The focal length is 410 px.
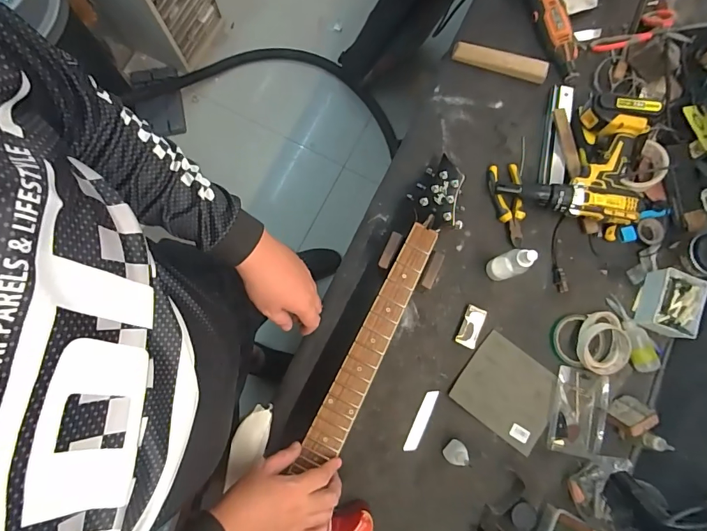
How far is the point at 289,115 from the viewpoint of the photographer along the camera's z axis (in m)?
1.61

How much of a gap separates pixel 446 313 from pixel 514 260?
0.15m

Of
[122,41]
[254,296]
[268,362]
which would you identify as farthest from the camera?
[122,41]

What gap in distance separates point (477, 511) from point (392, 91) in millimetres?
1375

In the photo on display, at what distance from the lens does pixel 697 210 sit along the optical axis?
734 mm

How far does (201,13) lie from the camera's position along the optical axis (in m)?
1.50

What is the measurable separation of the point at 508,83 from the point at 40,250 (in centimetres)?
83.3

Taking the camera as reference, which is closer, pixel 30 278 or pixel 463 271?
pixel 30 278

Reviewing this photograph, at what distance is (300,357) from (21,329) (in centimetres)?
51.7

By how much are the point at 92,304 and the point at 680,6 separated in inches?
45.33

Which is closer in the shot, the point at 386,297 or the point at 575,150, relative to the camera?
the point at 386,297

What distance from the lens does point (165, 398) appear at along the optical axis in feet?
1.04

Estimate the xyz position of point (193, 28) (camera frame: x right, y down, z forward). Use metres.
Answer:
(-0.589, -0.869, 1.486)

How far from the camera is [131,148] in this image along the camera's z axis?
403mm

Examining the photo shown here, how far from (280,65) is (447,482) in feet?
5.08

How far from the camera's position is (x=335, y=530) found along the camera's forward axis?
60.5 cm

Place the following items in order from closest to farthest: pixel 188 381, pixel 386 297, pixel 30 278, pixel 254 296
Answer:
pixel 30 278, pixel 188 381, pixel 254 296, pixel 386 297

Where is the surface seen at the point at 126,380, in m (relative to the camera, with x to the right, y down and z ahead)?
(-0.144, 0.072, 0.256)

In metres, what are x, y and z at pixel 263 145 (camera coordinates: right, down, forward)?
(-0.353, -0.468, 1.584)

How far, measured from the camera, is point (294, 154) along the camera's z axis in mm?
1588

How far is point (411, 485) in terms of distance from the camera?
654mm

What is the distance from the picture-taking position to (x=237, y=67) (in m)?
1.59

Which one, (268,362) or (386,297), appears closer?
(386,297)
